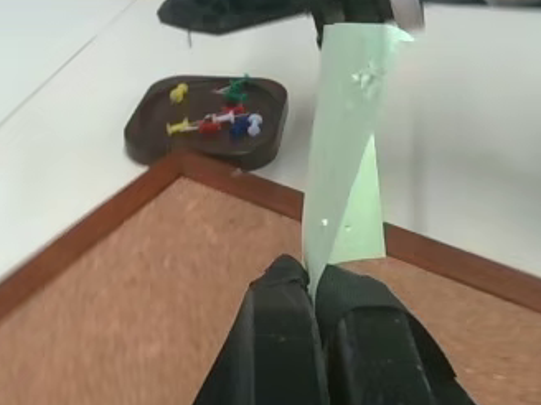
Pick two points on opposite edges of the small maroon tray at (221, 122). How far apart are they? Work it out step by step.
Real size: about 8.7 cm
Opposite edges: (131, 118), (283, 125)
Size in the image = sqrt((283 - 131)^2 + (125 - 118)^2) = 152 px
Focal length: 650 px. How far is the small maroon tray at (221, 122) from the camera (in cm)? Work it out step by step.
Depth = focal length * real size / size in the image = 650 * 8.7 / 152 = 37.2 cm
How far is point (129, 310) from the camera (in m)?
0.258
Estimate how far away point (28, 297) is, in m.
0.267
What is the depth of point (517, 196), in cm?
31.1
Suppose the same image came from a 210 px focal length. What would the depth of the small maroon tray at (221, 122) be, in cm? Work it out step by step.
Depth = focal length * real size / size in the image = 210 * 8.7 / 152 = 12.0 cm
